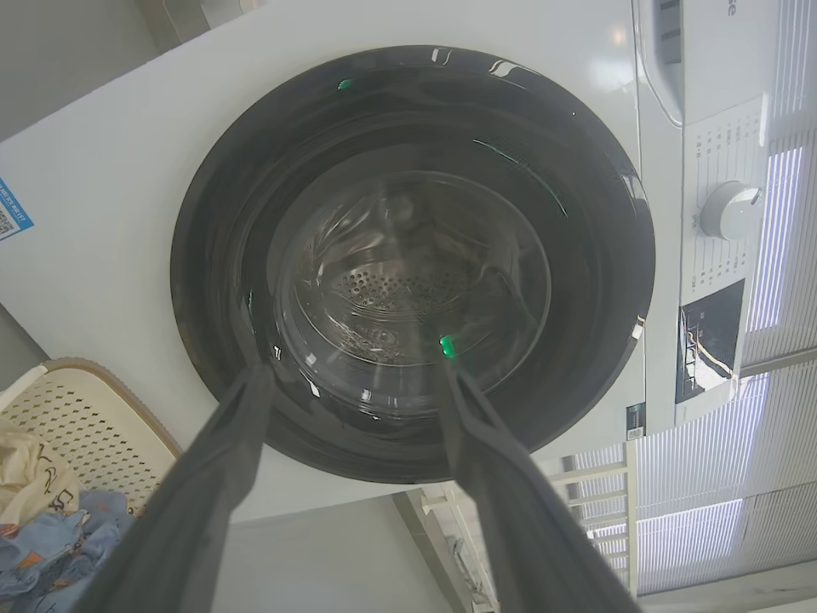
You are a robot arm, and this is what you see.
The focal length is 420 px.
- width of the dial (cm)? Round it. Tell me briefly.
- Best guess: 5 centimeters.
